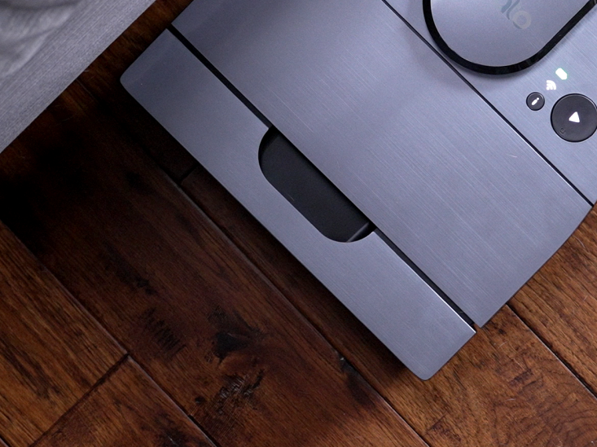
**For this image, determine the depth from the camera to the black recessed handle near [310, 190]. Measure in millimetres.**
819

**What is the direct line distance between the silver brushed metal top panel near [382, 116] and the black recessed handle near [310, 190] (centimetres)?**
8.0

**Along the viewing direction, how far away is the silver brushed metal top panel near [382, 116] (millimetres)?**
802

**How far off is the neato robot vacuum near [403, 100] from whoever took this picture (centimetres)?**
80.2

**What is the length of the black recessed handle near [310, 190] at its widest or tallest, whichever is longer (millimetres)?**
107

